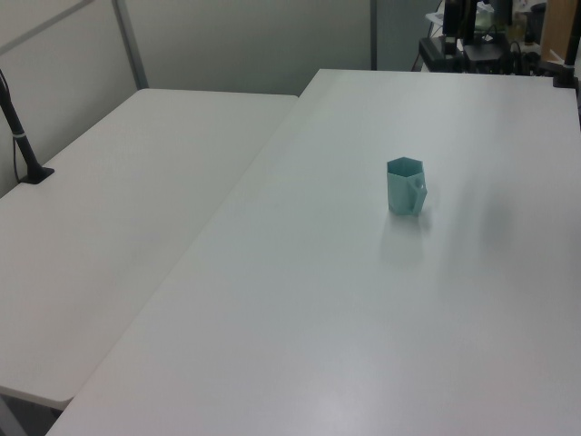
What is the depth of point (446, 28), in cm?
99.9
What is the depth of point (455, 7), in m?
0.974
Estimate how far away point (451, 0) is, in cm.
97.4
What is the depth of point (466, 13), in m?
1.071
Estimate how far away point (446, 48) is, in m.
1.034
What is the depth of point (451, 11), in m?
0.981
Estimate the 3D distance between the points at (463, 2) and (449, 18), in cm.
5.4
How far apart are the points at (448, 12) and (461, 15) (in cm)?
3.7
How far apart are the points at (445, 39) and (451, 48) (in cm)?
2.1
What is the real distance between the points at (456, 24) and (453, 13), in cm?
1.9
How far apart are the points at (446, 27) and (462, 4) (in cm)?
5.0
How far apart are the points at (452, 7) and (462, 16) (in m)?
0.041
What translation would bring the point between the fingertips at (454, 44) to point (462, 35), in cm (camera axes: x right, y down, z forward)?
2.4, -2.6, 2.6
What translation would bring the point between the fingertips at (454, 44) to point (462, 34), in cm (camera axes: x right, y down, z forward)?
2.4, -2.8, 2.5
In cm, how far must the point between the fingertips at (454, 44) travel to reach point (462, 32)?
4.5
